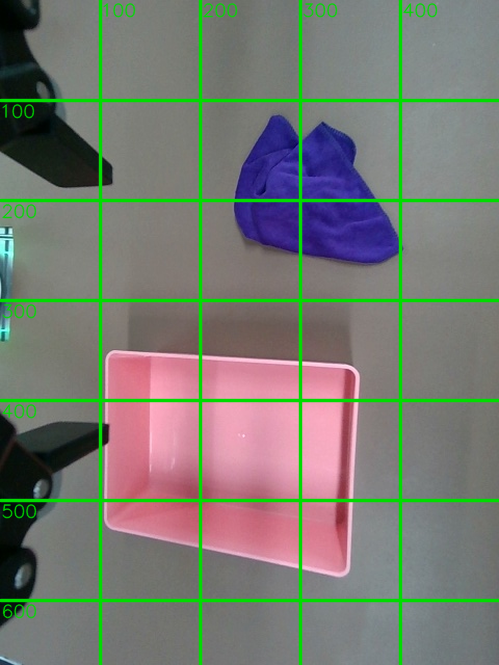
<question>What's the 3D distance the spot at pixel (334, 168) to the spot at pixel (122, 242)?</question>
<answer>33.3 centimetres.</answer>
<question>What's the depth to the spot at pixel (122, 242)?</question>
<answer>62.4 centimetres.</answer>
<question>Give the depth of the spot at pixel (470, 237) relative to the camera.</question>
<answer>48.7 centimetres.</answer>
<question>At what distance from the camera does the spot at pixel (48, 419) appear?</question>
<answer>67.8 centimetres.</answer>
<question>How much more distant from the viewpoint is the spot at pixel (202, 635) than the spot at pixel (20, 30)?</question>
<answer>50.7 centimetres.</answer>
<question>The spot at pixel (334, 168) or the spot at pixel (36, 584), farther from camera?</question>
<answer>The spot at pixel (36, 584).</answer>
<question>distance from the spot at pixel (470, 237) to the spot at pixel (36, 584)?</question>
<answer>87.5 centimetres.</answer>
